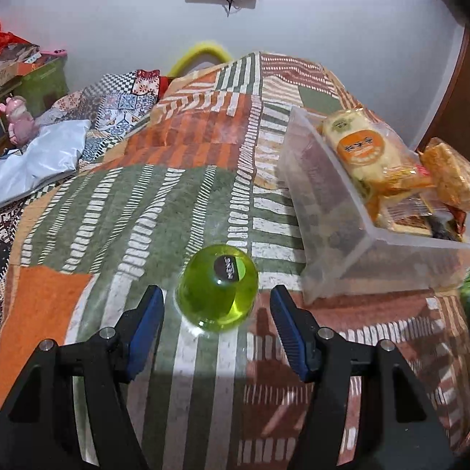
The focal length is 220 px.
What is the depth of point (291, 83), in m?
0.396
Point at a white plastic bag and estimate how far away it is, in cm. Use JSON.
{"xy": [33, 170], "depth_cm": 36.0}
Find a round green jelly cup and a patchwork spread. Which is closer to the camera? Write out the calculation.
Round green jelly cup: at (219, 289), depth ≈ 10.9 cm
Patchwork spread: at (131, 224), depth ≈ 15.7 cm
Compare the depths: 10.9 < 15.7
Closer to the camera: round green jelly cup
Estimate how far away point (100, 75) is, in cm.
107.5
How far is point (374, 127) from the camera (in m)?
0.103
